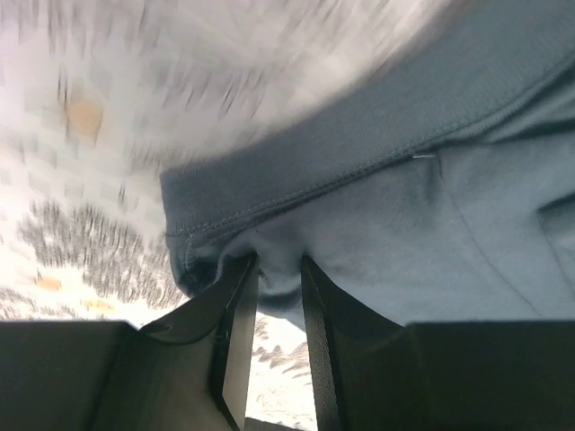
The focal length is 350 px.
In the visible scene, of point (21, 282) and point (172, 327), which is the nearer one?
point (172, 327)

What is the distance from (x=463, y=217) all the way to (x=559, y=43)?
0.056m

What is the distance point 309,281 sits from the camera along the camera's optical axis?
111 millimetres

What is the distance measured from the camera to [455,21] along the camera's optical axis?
0.077 m

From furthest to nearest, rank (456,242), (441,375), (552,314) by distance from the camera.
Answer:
(552,314), (456,242), (441,375)

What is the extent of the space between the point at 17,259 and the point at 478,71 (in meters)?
0.196

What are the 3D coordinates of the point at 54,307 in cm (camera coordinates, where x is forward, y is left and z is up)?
(20.0, 13.0, -5.1)

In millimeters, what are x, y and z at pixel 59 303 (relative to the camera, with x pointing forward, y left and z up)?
(194, 123, -47)

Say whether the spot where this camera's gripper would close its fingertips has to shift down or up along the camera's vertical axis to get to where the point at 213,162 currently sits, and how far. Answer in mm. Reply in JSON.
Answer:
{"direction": "up", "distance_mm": 36}

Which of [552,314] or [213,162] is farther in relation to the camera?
[552,314]

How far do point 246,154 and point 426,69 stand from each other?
0.054m

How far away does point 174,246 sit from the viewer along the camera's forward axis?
0.134 meters

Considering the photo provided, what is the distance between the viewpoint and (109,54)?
87mm

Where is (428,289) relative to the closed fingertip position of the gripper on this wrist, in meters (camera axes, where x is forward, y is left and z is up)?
(0.006, -0.067, -0.013)

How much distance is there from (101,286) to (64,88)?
0.113 metres

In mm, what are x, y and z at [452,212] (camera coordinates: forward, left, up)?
(117, -57, 2)

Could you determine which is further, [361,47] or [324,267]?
[324,267]

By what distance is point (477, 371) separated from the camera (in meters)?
0.030

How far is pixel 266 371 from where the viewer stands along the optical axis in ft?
0.858

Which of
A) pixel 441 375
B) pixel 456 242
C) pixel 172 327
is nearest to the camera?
pixel 441 375

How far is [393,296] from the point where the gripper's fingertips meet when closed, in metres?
0.058

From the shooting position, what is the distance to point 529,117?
91 mm

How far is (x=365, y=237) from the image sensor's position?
0.423ft

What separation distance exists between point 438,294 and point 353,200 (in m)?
0.077

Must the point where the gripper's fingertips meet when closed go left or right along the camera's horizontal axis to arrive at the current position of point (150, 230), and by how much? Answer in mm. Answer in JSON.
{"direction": "left", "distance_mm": 50}

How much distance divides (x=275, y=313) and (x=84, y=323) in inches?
5.83

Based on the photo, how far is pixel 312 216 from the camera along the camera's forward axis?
0.395 ft
